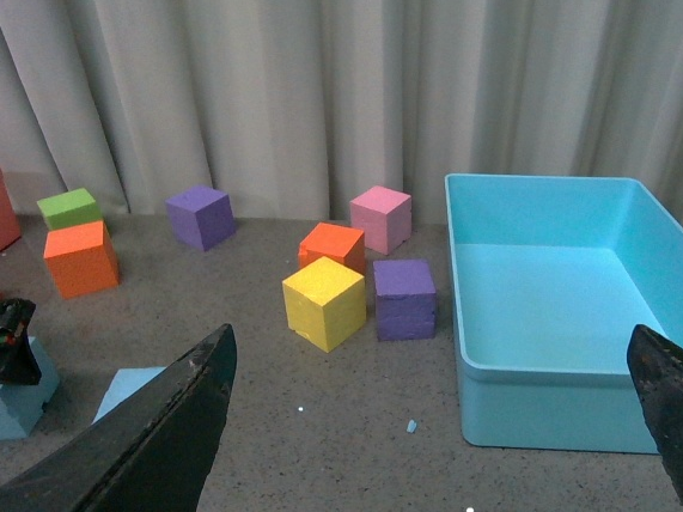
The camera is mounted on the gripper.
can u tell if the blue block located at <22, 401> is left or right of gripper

Left

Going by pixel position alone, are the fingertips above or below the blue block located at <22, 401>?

Above

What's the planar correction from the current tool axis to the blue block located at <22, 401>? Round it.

Left by 0.31m and down by 0.25m

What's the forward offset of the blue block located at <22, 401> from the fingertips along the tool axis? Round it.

0.19m

